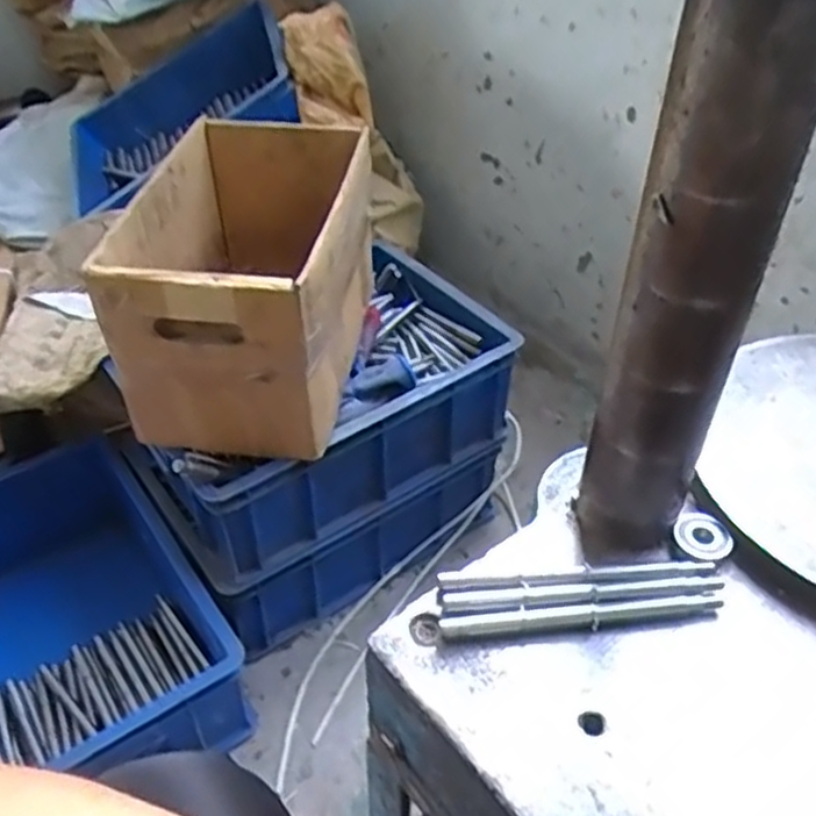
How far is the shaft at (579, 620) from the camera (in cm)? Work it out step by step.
Edge pixels: (439, 629), (723, 604)
Actual size ≈ 16.4 cm
Apparent size = √((723 − 439)² + (629 − 604)²) = 285 px
Focal length ≈ 810 px
Distance from the camera = focal length × actual size ÷ apparent size = 810 × 16.4 ÷ 285 = 46.6 cm
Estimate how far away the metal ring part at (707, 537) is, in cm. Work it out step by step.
Edge pixels: (673, 538), (733, 538)
Actual size ≈ 3.7 cm
Apparent size = 733 − 673 = 60 px
Distance from the camera = focal length × actual size ÷ apparent size = 810 × 3.7 ÷ 60 = 50.0 cm
